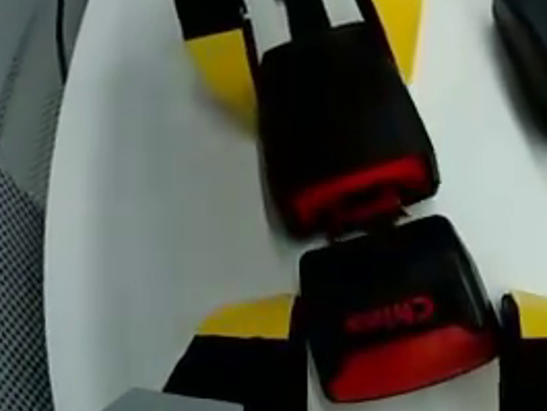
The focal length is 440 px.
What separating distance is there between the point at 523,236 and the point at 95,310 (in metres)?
0.165

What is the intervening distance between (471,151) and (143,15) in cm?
20.5

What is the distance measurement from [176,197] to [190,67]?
0.070 m

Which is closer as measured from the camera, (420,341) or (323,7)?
(420,341)

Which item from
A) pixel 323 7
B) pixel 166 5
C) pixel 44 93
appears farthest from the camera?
pixel 44 93

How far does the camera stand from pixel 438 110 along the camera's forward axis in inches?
6.08

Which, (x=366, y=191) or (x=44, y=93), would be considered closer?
(x=366, y=191)

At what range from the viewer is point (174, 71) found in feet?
0.688

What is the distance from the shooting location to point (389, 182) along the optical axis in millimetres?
124

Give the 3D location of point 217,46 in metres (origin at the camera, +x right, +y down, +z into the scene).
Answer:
(-0.021, -0.054, 0.146)

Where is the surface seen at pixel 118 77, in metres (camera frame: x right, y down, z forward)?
(-0.088, -0.064, 0.223)

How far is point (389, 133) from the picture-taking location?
12.5cm

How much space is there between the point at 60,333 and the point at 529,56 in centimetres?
22.2

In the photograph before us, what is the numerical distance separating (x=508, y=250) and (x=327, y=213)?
6.1 centimetres

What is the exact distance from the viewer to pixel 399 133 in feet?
0.409

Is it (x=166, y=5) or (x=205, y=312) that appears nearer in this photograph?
(x=205, y=312)

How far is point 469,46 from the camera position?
16.0cm

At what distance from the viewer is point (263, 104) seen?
0.490 feet

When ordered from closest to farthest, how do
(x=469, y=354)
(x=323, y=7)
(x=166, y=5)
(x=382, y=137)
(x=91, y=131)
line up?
(x=469, y=354)
(x=382, y=137)
(x=323, y=7)
(x=91, y=131)
(x=166, y=5)

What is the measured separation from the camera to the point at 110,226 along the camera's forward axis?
0.184 m

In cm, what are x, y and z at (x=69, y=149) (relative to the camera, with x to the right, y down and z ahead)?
(-11.0, -2.3, 21.3)

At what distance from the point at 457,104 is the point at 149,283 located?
5.48 inches

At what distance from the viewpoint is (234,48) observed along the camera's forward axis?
0.479 feet
